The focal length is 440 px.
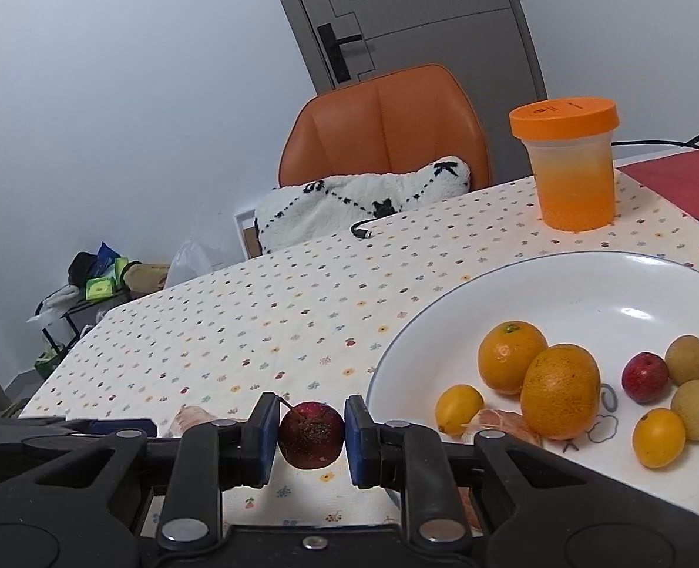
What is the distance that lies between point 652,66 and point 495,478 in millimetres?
1198

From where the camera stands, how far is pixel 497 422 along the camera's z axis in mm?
179

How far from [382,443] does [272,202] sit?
879 mm

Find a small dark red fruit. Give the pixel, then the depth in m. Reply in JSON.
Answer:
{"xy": [310, 435], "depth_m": 0.121}

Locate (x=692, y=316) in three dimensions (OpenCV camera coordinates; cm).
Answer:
(18.8, 1.6, 18.5)

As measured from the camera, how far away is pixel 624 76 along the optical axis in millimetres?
955

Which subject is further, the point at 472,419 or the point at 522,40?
the point at 522,40

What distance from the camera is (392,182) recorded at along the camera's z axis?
0.858 meters

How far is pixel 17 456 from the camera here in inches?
4.87

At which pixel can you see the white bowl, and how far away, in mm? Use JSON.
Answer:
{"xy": [597, 287], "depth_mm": 238}

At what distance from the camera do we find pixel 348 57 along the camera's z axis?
1502 mm

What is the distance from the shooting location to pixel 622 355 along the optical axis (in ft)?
0.675

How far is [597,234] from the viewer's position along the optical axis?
0.338 metres

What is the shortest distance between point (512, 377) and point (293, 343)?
0.624 ft

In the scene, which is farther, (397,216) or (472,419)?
(397,216)

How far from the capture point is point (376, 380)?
213 millimetres

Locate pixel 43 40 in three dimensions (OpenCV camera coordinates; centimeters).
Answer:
(-132.8, -111.4, 137.4)

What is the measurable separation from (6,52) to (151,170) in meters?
1.029

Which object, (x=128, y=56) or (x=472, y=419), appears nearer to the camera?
(x=472, y=419)
